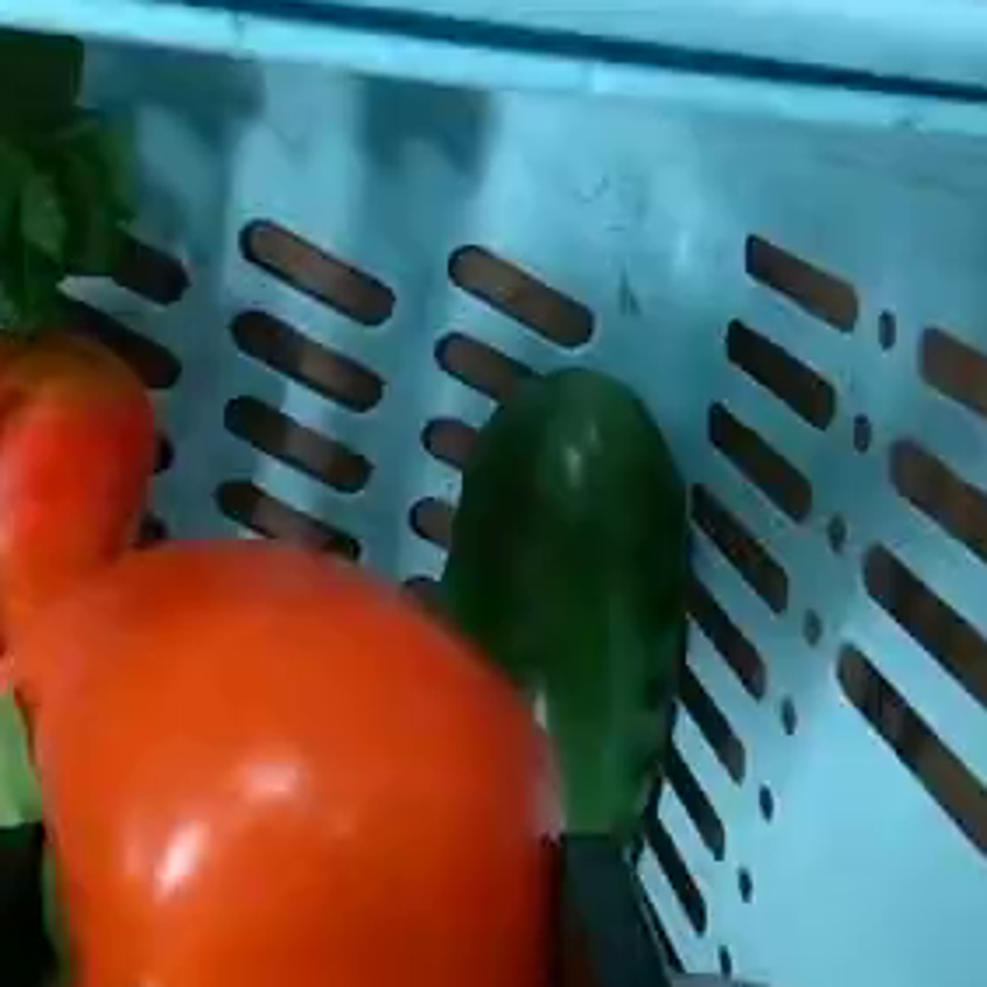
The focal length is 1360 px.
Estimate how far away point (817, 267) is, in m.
0.225
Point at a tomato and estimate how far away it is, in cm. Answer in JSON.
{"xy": [295, 792], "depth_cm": 13.2}
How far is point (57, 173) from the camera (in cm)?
23.5
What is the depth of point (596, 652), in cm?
25.3
